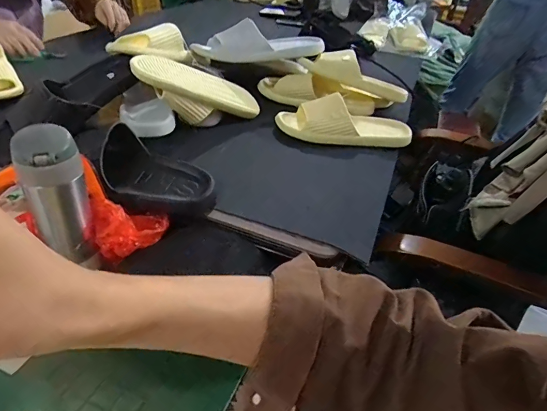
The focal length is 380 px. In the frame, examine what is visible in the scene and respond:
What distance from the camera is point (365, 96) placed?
84.3 centimetres

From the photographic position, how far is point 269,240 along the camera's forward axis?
1.693ft

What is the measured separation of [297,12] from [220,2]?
1.632 ft

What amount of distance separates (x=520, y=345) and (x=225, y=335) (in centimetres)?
17.5

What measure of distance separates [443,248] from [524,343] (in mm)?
556

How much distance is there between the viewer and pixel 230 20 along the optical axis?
188.7 centimetres

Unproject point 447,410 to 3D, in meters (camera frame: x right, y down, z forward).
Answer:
(0.114, 0.134, 0.248)

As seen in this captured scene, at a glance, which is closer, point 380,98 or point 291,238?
point 291,238

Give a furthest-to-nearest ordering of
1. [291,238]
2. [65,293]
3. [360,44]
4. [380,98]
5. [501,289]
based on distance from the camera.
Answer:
[360,44] → [380,98] → [501,289] → [291,238] → [65,293]

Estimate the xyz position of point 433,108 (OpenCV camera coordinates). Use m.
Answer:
(0.939, -0.569, 2.222)

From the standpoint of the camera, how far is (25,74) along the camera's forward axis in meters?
0.958

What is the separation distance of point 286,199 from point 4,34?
31.53 inches

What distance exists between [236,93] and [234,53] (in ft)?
0.409

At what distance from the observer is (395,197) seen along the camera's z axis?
139.6 cm

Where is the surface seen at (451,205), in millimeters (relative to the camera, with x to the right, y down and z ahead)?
(494, -1, 1054)

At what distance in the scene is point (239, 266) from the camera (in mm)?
532

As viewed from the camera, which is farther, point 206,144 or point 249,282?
point 206,144

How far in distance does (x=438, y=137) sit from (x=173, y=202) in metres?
0.889

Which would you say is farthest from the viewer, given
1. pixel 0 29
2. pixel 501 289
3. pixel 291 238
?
pixel 0 29

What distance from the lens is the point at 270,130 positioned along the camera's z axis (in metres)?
0.734

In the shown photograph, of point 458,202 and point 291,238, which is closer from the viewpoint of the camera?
point 291,238

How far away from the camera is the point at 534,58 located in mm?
1255

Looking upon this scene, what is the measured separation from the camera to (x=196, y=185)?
1.811 feet
